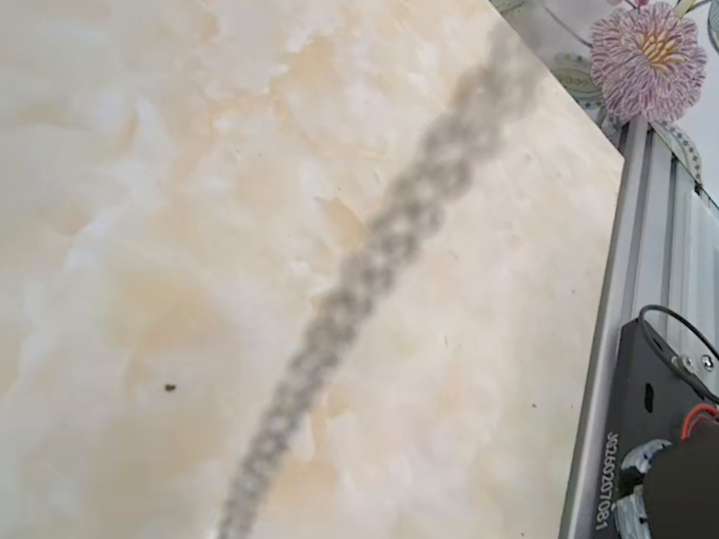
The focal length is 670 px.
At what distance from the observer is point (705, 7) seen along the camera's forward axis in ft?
1.36

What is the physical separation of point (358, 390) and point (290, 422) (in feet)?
0.08

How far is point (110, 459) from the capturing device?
169mm

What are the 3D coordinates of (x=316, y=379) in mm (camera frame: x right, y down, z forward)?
(-10, 30, 208)

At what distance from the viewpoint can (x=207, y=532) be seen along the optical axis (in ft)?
0.56

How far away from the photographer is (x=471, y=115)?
1.061 ft

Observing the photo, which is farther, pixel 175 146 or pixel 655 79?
pixel 655 79

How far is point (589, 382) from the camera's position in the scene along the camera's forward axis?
28.7 cm

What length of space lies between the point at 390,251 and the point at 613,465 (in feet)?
0.40

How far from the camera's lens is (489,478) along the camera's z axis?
0.23 meters

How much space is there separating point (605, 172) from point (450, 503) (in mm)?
246

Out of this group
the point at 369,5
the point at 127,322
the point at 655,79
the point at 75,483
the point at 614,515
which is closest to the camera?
the point at 75,483

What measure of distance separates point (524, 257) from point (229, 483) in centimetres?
16.8

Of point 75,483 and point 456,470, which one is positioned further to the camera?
point 456,470

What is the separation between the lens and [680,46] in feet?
1.42

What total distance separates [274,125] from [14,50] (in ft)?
0.24

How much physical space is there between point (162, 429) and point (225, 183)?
0.247ft

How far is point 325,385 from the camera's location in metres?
0.21

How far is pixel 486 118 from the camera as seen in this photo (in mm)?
332

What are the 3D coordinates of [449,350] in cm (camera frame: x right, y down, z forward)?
(3.5, 2.7, 24.4)

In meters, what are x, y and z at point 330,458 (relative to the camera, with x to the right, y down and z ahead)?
(-0.006, 0.050, 0.198)

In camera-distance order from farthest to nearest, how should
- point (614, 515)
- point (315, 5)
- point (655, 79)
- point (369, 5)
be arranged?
point (655, 79)
point (369, 5)
point (315, 5)
point (614, 515)
